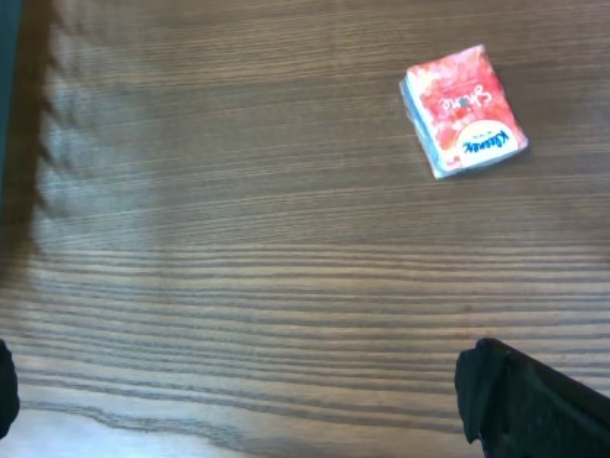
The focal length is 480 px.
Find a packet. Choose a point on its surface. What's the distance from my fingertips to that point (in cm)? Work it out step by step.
Where the fingertips would meet: pixel (239, 364), depth ≈ 9.5 cm
Packet: pixel (471, 135), depth ≈ 29.7 cm
Ahead = object depth - fingertip depth = 29.7 - 9.5 = 20.2 cm
Right of the fingertips ≈ 14.4 cm
Down from the fingertips ≈ -7.2 cm
Straight-line distance = sqrt(ahead^2 + right^2 + down^2) = sqrt(20.2^2 + 14.4^2 + (-7.2)^2) = 25.8 cm
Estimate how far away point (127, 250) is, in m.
0.344
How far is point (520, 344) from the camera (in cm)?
30.0
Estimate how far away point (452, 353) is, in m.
0.305
